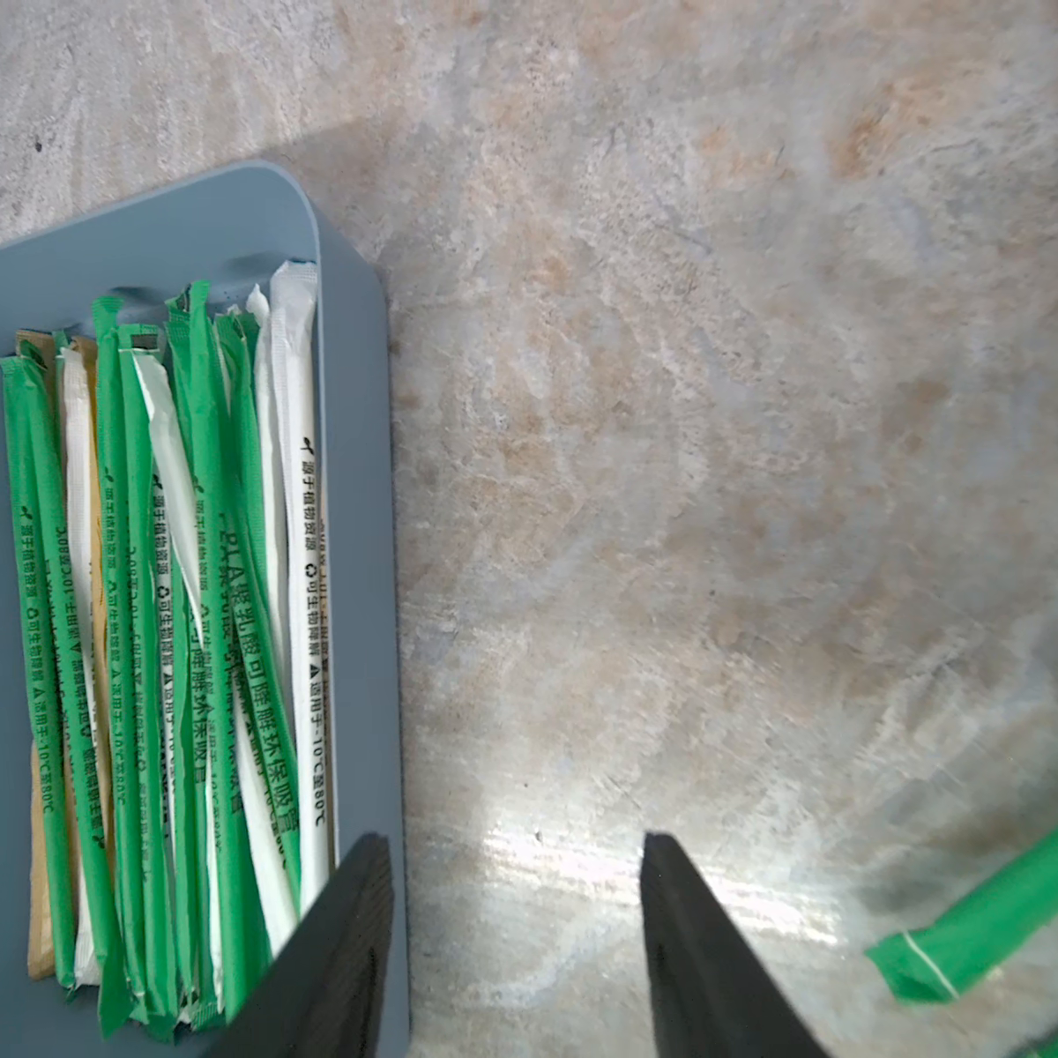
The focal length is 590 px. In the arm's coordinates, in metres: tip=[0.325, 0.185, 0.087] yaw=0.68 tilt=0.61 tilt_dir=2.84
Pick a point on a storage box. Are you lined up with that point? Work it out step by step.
Storage box: at (238, 222)
Spot straight below the gripper: (628, 734)
Error right in the image ≈ -0.111 m
Error up in the image ≈ 0.138 m
Image right, in the arm's axes = (cos(yaw), sin(yaw)) = (cos(0.68), sin(0.68)) = (0.778, 0.629)
Image up, in the arm's axes = (-sin(yaw), cos(yaw)) = (-0.629, 0.778)
Move = error right × image right + error up × image up = -0.111 × (0.778, 0.629) + 0.138 × (-0.629, 0.778) = (-0.173, 0.038) m
Target = tip + move = (0.325, 0.185) + (-0.173, 0.038) = (0.152, 0.223) m
Length of the move = √((-0.173)² + 0.038²) = 0.177 m
Lined up (within 0.02 m)? 0.177 ≥ 0.02, so no
